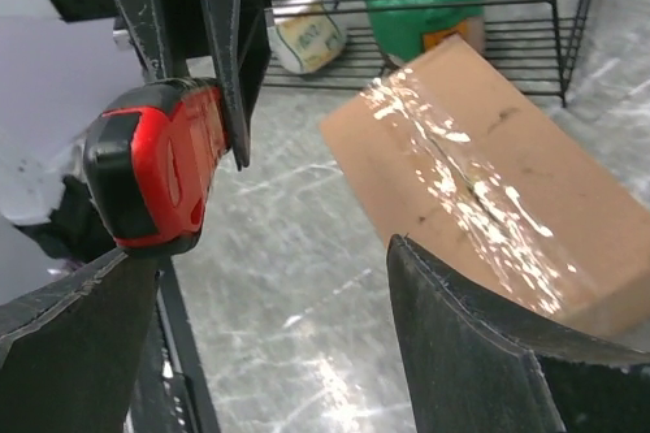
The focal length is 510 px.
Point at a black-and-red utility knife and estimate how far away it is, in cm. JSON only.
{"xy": [154, 152], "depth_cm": 10.2}
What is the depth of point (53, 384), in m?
0.085
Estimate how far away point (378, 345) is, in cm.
47.6
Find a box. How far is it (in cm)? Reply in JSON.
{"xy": [454, 165], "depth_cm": 41.6}
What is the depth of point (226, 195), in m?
0.671
